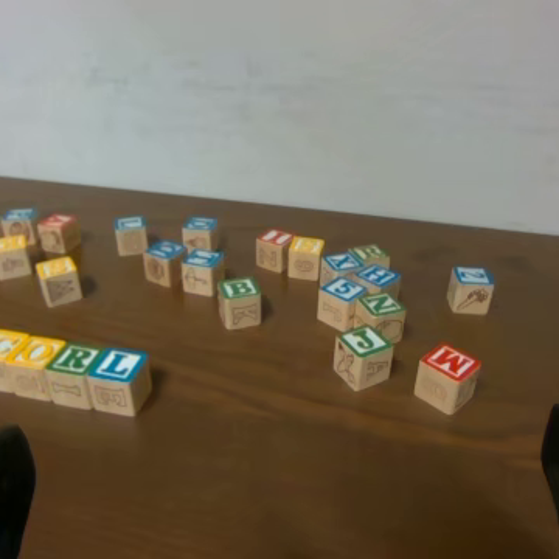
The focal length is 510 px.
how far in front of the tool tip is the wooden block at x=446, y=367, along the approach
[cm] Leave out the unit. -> 20.6
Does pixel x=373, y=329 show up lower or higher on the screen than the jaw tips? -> higher
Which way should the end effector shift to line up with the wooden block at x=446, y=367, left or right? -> right
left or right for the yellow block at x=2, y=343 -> left
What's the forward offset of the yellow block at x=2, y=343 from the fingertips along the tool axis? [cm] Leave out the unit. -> 22.5
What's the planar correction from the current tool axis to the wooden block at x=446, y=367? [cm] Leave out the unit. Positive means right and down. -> (11.2, 12.0)
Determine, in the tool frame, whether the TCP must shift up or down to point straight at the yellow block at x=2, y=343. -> down
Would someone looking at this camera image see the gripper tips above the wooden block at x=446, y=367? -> no
